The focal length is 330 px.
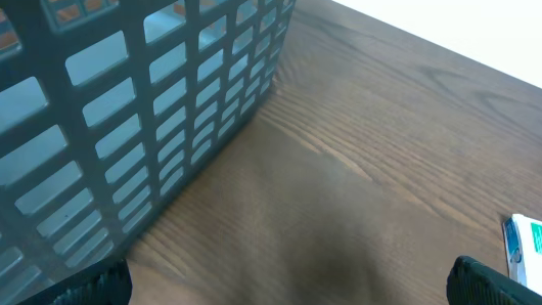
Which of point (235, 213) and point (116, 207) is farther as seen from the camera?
point (235, 213)

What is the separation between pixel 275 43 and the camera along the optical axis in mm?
309

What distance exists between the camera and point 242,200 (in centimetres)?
31.4

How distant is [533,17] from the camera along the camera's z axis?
0.464 m

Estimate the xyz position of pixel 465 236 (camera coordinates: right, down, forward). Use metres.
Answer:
(0.193, 0.084, 0.317)

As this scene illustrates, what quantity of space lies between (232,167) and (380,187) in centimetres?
15.5

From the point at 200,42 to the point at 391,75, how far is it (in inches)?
13.66

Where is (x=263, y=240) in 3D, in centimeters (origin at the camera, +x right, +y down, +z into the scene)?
(-0.6, 7.7, 29.2)

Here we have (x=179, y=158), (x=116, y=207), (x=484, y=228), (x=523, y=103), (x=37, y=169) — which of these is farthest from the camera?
(x=523, y=103)

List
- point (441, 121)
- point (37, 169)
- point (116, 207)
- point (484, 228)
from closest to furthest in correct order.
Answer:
point (37, 169) < point (116, 207) < point (484, 228) < point (441, 121)

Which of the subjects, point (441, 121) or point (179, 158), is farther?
point (441, 121)

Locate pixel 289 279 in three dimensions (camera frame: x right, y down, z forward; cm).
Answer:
(1.6, 10.5, 27.2)

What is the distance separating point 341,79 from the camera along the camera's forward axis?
1.483 ft

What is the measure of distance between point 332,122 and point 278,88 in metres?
0.083

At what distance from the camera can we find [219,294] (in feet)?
0.850

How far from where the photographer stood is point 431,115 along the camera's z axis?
0.428 m

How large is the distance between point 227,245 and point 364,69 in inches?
12.81

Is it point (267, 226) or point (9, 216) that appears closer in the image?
point (9, 216)

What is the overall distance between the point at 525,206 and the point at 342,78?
0.266 metres

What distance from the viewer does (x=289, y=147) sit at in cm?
36.2

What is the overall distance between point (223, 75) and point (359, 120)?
21.9 centimetres

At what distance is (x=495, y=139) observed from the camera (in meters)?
0.413

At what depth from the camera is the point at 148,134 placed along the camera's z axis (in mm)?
191
